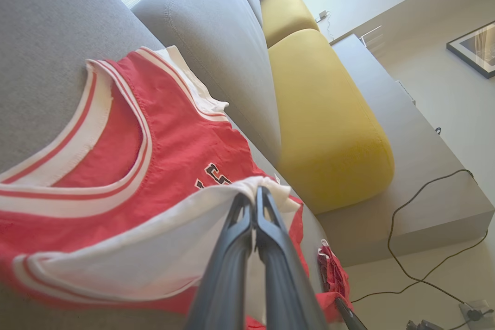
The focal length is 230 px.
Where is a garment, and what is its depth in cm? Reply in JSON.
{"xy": [98, 222], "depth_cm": 16.1}
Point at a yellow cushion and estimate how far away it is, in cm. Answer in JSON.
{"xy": [335, 165], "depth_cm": 77.9}
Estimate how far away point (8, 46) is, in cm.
15.6
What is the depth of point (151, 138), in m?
0.23
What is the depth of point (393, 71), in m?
1.53
